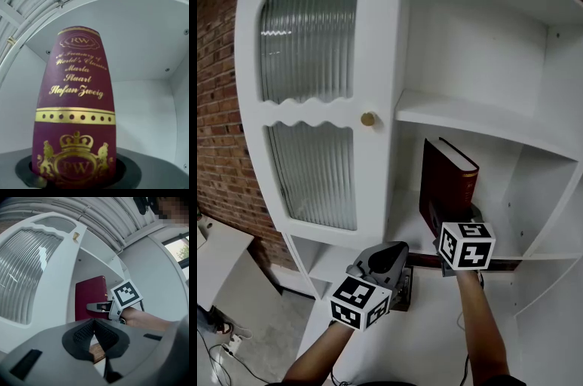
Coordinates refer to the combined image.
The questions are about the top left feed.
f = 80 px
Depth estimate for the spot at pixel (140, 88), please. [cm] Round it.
Around 25 cm.
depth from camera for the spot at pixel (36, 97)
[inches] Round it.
Around 6 in.
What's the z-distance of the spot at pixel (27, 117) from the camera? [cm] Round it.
Around 12 cm.
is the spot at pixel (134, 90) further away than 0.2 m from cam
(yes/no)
Yes.
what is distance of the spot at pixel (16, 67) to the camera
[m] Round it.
Around 0.11 m.
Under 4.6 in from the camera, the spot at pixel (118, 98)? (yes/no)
No.
